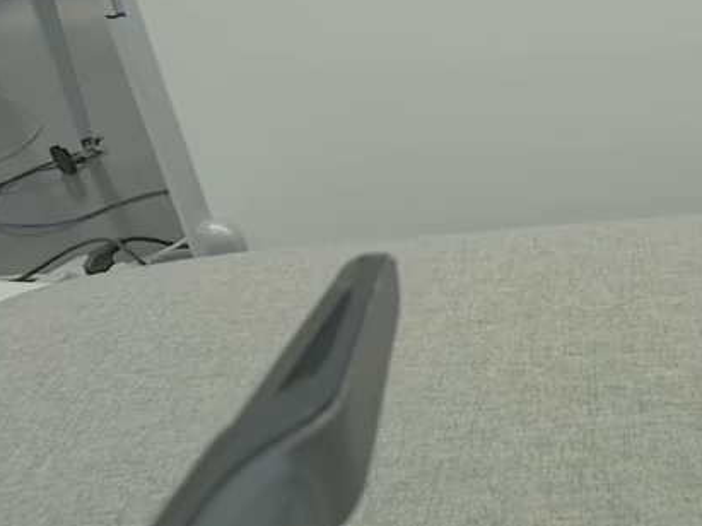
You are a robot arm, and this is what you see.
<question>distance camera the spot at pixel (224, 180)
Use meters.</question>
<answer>0.711</answer>
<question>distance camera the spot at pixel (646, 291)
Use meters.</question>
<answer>0.322</answer>
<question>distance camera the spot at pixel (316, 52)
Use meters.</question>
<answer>0.621</answer>
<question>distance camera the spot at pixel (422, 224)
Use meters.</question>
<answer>0.681</answer>
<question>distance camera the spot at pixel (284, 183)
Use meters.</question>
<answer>0.696</answer>
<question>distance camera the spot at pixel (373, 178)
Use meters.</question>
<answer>0.670</answer>
